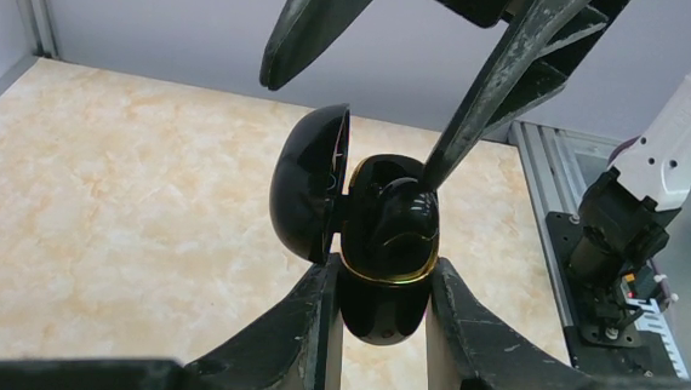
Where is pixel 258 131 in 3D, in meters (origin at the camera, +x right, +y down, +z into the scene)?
(-0.116, -0.086, 0.723)

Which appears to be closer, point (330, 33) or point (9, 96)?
point (330, 33)

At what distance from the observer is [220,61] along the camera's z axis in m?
0.819

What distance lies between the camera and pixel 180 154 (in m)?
0.665

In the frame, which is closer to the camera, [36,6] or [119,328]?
[119,328]

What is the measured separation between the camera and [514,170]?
2.454ft

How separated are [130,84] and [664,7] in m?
0.754

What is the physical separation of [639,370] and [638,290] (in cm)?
11.6

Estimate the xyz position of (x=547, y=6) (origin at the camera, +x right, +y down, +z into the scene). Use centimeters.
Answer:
(4.4, -4.1, 11.1)

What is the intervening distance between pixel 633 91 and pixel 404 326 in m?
0.819

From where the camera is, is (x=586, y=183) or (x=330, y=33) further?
(x=586, y=183)

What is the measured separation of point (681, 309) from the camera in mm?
592

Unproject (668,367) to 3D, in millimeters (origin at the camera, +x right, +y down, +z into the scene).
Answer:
(342, 183, 525)

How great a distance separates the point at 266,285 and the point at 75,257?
18.7 cm

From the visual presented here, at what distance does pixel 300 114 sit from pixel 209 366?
70.8 centimetres

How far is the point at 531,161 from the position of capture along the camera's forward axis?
768 millimetres

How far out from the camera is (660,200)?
1.560 feet

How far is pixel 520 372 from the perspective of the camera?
0.230 ft

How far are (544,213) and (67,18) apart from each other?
73.7 cm

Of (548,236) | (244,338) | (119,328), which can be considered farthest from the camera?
(548,236)

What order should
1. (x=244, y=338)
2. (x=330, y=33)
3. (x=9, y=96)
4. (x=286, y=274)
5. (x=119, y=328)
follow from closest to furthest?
(x=244, y=338), (x=330, y=33), (x=119, y=328), (x=286, y=274), (x=9, y=96)

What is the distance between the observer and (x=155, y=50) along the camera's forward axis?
0.816 metres

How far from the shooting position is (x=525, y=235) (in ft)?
2.132
